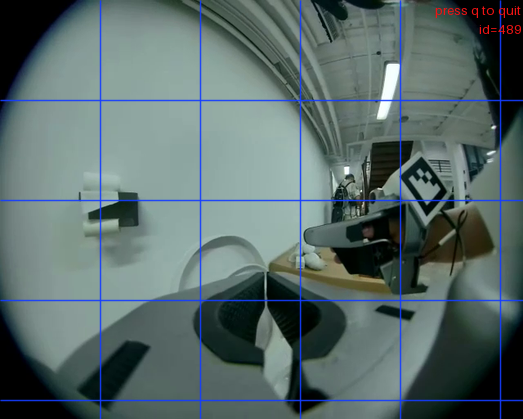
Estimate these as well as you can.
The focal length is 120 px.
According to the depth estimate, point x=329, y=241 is 12.4 centimetres from the camera.
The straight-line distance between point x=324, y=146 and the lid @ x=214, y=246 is 356.7 centimetres.
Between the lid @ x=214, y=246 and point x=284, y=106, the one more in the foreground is the lid @ x=214, y=246.
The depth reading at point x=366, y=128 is 203.8 centimetres.
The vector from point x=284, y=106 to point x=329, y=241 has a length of 166.4 centimetres.
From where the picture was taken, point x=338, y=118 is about 203.6 centimetres away.
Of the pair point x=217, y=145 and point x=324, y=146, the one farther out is point x=324, y=146.
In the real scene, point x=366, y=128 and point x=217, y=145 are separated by 337.7 centimetres, point to point.
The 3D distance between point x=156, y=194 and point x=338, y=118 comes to 323.0 centimetres.
